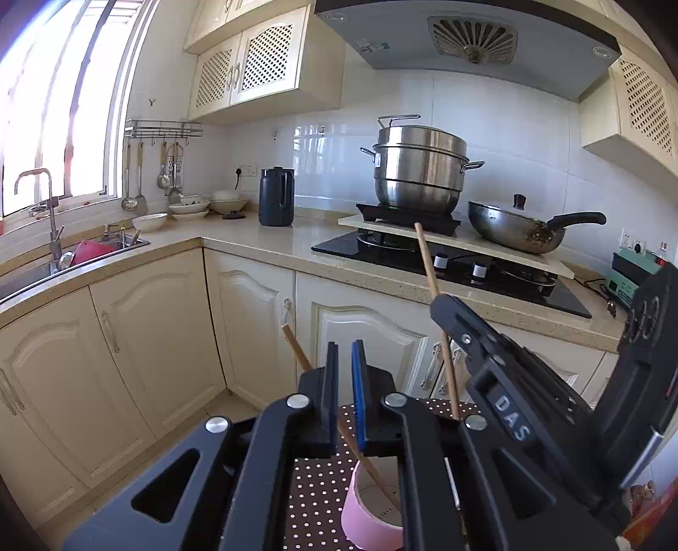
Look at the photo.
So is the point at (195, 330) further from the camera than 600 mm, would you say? Yes.
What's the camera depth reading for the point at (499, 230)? 574 mm.
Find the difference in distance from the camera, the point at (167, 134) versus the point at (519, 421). 881 mm.
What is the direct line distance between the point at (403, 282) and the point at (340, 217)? 715 mm.
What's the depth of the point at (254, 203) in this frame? 1385 mm.
